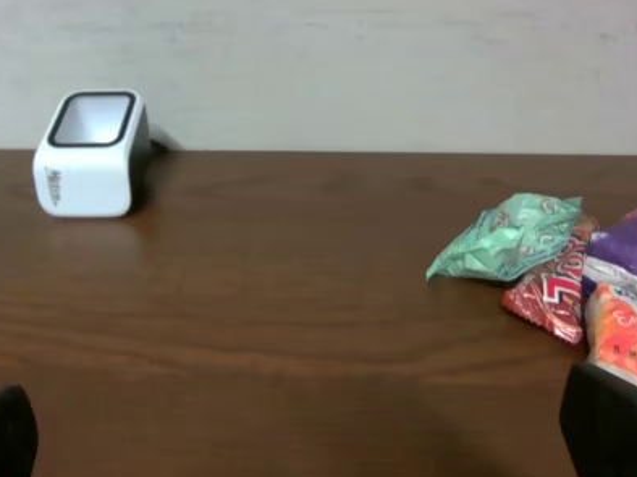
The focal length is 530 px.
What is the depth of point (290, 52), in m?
0.565
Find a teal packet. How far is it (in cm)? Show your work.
Location: (518, 235)
Endpoints: (445, 274), (581, 200)
Apparent size = sqrt((581 - 445)**2 + (274 - 200)**2) = 155 px
True size ~ 11.4 cm
Depth = focal length * true size / apparent size = 530 * 11.4 / 155 = 39.0 cm
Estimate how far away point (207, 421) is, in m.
0.295
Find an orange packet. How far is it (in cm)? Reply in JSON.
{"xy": [632, 324], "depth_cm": 30.2}
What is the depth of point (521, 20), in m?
0.533
